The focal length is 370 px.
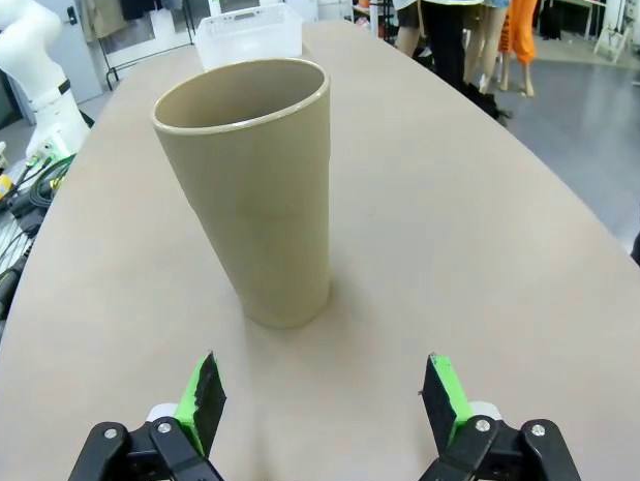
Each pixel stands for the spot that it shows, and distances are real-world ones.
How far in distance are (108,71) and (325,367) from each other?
422.5 cm

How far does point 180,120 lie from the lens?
184mm

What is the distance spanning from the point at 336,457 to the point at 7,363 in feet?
0.977

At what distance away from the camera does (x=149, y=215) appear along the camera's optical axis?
36.2 cm

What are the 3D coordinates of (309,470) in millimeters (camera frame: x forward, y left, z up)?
(187, 6, -131)

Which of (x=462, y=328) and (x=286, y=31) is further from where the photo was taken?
(x=286, y=31)

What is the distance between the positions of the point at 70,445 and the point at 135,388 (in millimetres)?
70

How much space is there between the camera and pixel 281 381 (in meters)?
0.230

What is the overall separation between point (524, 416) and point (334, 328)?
0.143m

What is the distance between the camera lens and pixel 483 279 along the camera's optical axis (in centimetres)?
27.2

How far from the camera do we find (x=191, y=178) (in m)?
0.161

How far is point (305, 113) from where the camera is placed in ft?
0.491

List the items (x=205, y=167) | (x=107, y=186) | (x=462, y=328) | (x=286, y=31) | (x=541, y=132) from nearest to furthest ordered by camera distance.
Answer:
(x=205, y=167)
(x=462, y=328)
(x=107, y=186)
(x=286, y=31)
(x=541, y=132)

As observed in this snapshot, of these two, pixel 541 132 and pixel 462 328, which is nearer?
pixel 462 328

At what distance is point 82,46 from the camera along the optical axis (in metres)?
2.814

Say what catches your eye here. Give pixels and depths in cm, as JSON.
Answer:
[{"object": "cup", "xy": [258, 188], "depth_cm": 16.2}, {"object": "basket", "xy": [248, 33], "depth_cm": 59.8}]

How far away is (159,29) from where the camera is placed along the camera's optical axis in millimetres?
3201

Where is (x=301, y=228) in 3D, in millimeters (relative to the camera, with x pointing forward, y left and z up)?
(192, 10, 6)
